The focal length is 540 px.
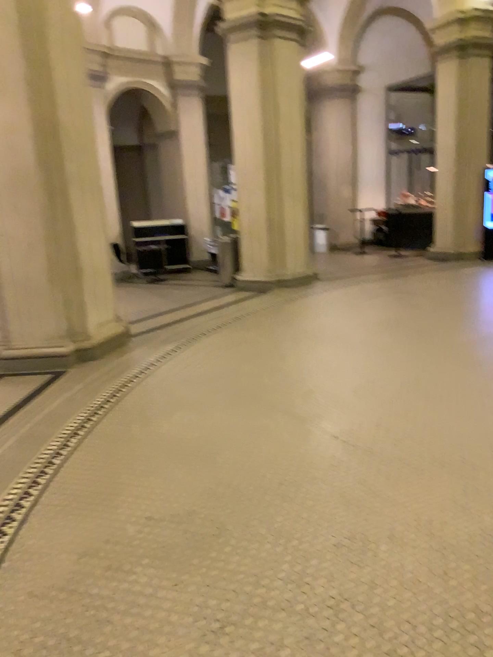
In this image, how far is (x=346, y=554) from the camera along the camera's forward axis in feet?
7.62

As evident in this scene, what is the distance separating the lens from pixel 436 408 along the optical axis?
3775 mm

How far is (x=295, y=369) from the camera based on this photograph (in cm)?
459

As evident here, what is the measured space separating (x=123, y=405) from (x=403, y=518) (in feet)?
7.64

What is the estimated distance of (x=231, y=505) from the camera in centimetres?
275

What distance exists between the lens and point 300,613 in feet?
6.70

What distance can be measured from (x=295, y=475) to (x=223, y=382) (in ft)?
5.18

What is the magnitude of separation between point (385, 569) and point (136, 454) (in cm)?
171

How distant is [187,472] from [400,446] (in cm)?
127

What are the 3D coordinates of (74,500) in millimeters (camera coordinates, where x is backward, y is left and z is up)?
(-2885, 905, -949)

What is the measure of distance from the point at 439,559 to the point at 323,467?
35.7 inches

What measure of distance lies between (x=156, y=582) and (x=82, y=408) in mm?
2169

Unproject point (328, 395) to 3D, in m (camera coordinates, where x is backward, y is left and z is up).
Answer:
(-4.09, -0.62, -0.55)

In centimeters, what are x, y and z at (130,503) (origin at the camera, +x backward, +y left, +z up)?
(-283, 59, -94)

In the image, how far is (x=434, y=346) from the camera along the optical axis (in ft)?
16.0

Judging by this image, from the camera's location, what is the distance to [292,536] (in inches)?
97.0

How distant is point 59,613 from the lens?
82.6 inches

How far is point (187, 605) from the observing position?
2.10m
